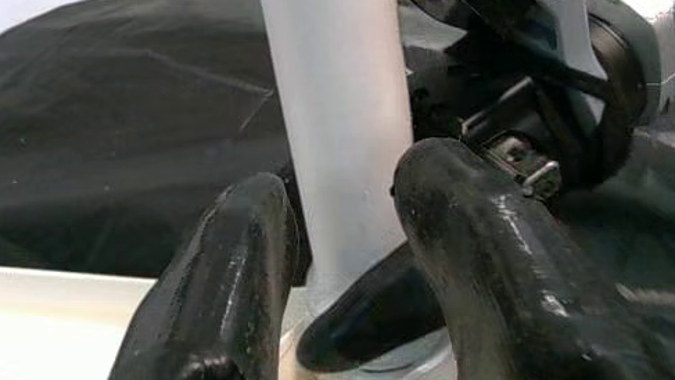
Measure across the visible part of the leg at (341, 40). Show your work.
Real span ≈ 3.3 cm
Opposite edges: (271, 49), (399, 34)
Span in pixels = √((399 - 271)² + (49 - 34)²) = 129 px
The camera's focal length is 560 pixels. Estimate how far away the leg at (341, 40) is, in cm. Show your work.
Distance from the camera = focal length × real span / span in pixels = 560 × 3.3 / 129 = 14.3 cm
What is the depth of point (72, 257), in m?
0.28
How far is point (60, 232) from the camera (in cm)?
30.1
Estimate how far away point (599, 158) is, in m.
0.18
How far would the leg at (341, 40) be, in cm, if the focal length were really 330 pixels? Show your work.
Distance from the camera = focal length × real span / span in pixels = 330 × 3.3 / 129 = 8.4 cm
